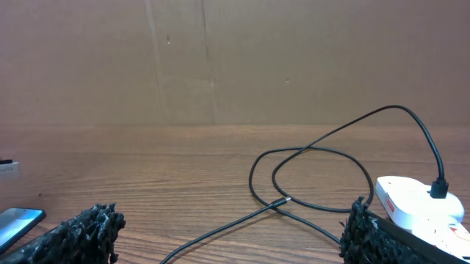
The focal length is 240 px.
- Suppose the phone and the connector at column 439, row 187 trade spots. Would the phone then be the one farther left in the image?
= no
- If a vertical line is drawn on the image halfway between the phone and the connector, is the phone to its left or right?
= left
